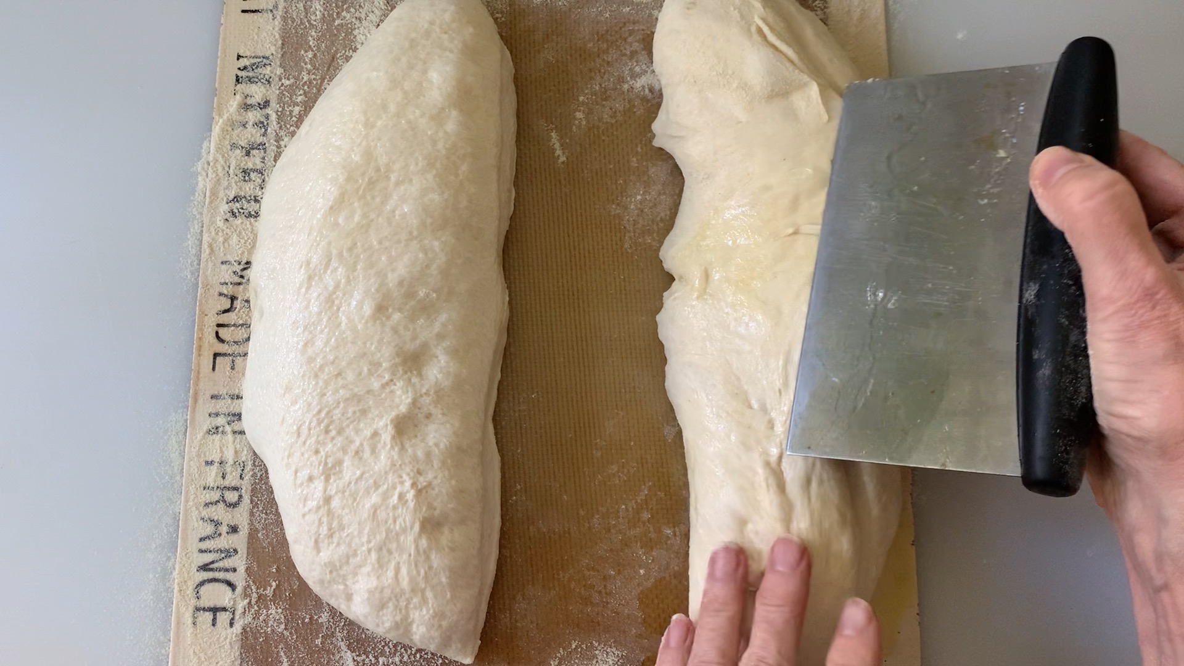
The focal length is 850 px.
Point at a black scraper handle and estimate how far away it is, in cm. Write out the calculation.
Pixel: (1059, 286)
Opposite edges: (1041, 492), (1083, 37)
Size in the image = √((1083 - 1041)² + (492 - 37)²) = 457 px
True size ≈ 15.0 cm
Depth = focal length × true size / size in the image = 850 × 15.0 / 457 = 27.9 cm
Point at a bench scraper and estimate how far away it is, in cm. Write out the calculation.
Pixel: (953, 275)
Opposite edges: (925, 464), (989, 73)
Size in the image = √((989 - 925)² + (464 - 73)²) = 396 px
True size ≈ 14.2 cm
Depth = focal length × true size / size in the image = 850 × 14.2 / 396 = 30.5 cm
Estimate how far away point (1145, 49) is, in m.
0.41
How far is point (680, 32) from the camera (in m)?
0.38
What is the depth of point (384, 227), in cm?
35.1
